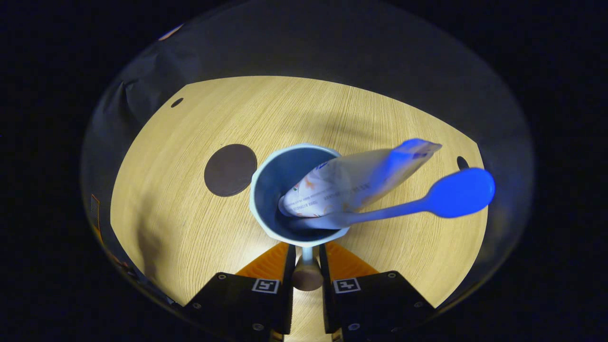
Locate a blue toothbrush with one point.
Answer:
(403, 208)

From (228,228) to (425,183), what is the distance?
310mm

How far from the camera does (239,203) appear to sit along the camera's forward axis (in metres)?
0.192

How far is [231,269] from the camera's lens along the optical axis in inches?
6.10

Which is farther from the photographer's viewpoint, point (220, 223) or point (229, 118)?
point (229, 118)

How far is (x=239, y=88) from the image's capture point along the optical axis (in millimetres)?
295

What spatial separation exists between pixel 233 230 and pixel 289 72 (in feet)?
1.258

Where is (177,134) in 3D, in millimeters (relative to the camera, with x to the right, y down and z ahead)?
(-299, -107, 251)

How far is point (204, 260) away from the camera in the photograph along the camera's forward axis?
0.157 m

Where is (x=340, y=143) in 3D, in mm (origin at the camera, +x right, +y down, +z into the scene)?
(55, -56, 229)

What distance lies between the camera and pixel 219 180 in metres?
0.203

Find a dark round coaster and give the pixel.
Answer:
(230,170)

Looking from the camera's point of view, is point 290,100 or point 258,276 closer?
point 258,276

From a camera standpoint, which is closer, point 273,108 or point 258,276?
point 258,276

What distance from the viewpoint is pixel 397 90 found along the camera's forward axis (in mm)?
235

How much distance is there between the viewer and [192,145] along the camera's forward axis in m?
0.236

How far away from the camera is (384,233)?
0.566ft

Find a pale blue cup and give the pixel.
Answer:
(264,186)

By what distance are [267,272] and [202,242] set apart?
0.156 meters

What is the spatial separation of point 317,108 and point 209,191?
0.246 m

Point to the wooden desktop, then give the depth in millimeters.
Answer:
(294, 114), 254 millimeters
